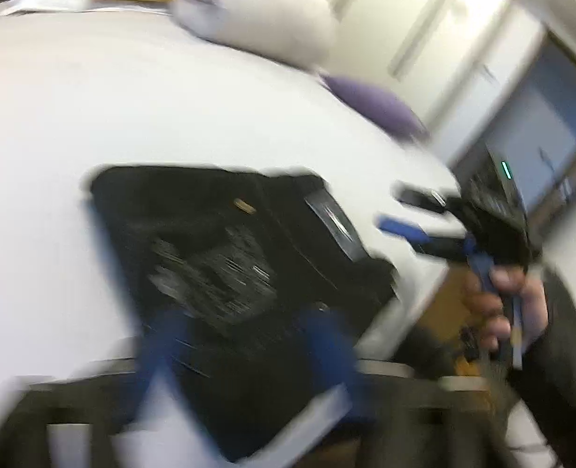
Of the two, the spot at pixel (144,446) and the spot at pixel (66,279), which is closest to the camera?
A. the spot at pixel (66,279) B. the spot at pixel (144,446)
B. the spot at pixel (144,446)
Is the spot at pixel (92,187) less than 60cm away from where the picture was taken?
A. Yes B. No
A. Yes
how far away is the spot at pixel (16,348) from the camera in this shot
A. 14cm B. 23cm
A. 14cm
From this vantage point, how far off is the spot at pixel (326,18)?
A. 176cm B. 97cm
B. 97cm
